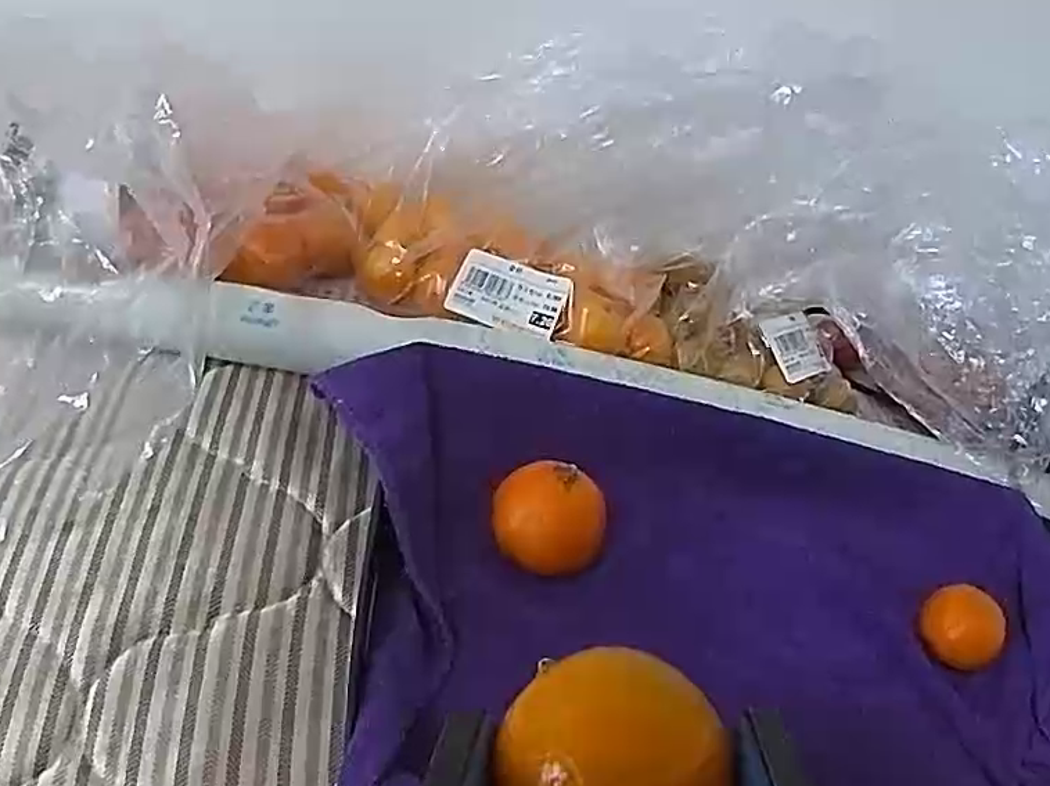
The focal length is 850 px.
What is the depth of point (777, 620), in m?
0.342
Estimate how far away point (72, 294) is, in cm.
27.1
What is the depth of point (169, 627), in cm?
25.5
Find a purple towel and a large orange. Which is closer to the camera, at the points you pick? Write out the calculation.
Purple towel: at (769, 556), depth: about 36.4 cm
Large orange: at (615, 781), depth: about 10.2 cm
Depths: 10.2 < 36.4
Closer: large orange
